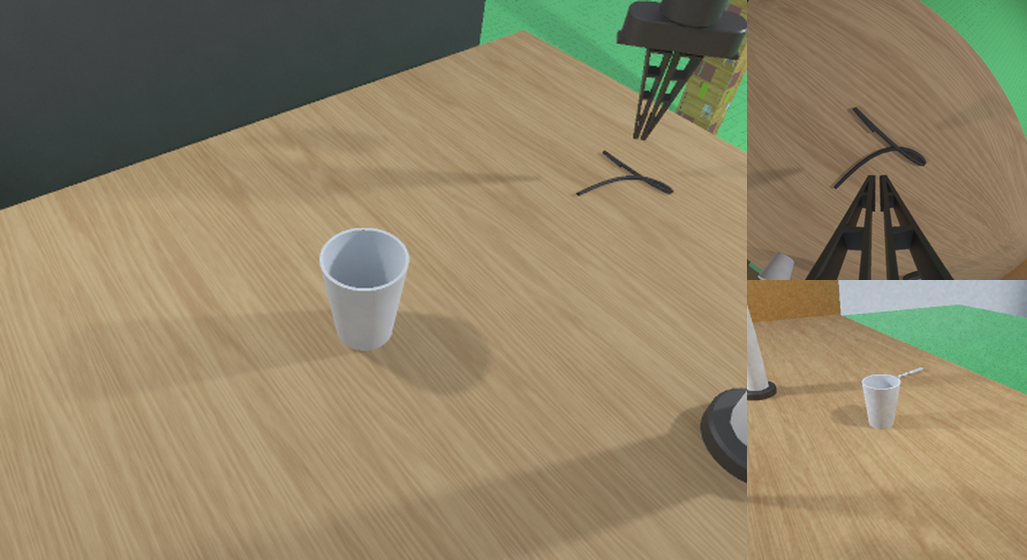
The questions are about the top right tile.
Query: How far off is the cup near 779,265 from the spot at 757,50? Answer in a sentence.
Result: The real-world distance between the spot at 757,50 and the cup near 779,265 is approximately 17.7 inches.
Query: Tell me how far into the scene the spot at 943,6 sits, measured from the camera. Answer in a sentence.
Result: In camera coordinates, the spot at 943,6 has a depth of 23.9 inches.
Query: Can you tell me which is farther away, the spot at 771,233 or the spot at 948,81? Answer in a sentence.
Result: Comparing the spot at 771,233 with the spot at 948,81, the object at greater depth is the spot at 771,233.
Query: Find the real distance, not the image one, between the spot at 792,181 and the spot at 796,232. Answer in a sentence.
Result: The distance of the spot at 792,181 from the spot at 796,232 is about 5.0 inches.
